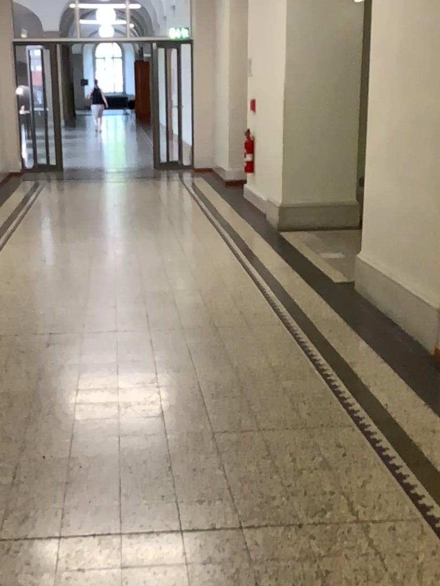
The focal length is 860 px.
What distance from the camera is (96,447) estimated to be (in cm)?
351

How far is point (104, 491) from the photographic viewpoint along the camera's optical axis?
3.12 m

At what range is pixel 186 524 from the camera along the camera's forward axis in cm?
290

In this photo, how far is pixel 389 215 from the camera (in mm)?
5016

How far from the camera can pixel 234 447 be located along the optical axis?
3.53 metres

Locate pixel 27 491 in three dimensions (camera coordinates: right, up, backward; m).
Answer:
(-0.70, -0.73, -3.11)

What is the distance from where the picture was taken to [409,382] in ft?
13.8

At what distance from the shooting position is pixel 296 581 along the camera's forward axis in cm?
257

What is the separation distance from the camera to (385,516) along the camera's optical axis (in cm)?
297

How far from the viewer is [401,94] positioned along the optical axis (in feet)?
15.6
